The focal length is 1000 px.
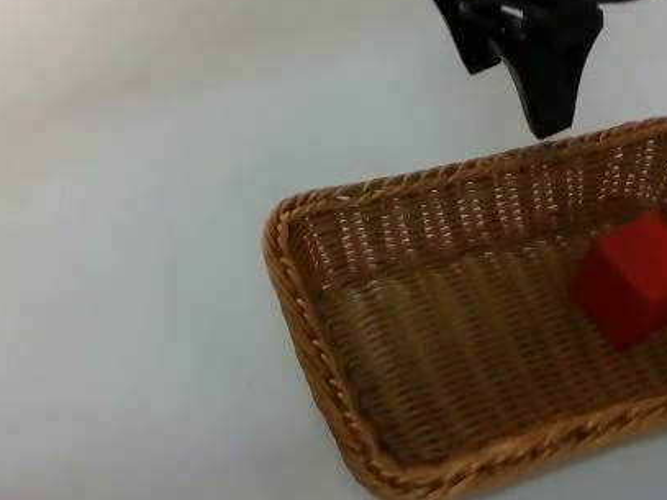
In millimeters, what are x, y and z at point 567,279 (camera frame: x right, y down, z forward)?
(144, 18, 609)

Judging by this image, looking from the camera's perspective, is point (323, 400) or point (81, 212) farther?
point (81, 212)

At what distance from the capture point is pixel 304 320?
0.511 metres

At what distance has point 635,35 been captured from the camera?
0.782 metres

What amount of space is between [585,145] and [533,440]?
20.4cm

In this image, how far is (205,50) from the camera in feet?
2.385

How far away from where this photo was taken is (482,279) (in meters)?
0.602

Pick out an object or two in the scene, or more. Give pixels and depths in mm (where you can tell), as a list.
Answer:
- cube (641, 277): 543 mm
- basket (328, 322)

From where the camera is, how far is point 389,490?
0.464 meters

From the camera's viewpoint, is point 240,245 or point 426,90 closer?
point 240,245

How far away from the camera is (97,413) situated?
1.772 ft

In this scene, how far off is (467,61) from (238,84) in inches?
7.20

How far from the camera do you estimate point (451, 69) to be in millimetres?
740

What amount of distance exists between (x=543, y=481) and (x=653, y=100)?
331 millimetres

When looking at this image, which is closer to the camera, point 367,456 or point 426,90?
point 367,456

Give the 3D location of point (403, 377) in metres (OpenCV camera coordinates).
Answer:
(0.039, 0.072, 0.554)

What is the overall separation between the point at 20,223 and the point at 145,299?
9.4 centimetres

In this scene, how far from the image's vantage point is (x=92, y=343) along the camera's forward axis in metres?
0.568
